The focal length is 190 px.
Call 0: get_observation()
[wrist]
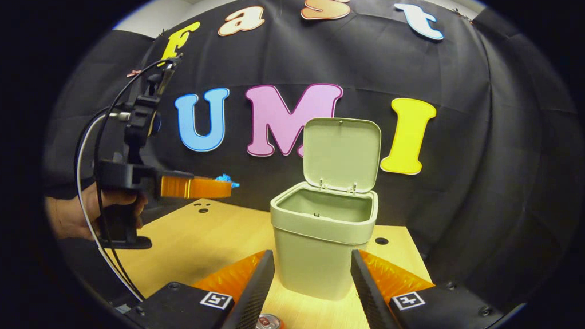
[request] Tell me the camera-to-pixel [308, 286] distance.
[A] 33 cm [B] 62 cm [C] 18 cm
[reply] [A] 33 cm
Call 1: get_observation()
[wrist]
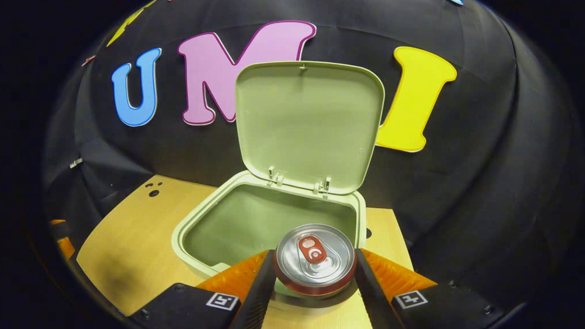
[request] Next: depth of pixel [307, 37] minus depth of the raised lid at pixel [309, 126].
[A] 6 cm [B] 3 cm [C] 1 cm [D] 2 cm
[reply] [A] 6 cm
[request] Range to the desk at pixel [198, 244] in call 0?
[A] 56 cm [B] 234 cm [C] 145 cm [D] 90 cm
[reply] [A] 56 cm
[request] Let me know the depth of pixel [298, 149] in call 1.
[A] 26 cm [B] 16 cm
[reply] [A] 26 cm
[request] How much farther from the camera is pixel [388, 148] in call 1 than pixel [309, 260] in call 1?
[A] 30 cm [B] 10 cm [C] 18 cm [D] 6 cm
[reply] [A] 30 cm
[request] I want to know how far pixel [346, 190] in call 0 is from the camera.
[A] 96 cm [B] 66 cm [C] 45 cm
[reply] [C] 45 cm
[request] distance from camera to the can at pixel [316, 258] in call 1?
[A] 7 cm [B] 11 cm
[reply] [B] 11 cm
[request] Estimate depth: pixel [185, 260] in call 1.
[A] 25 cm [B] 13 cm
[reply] [B] 13 cm
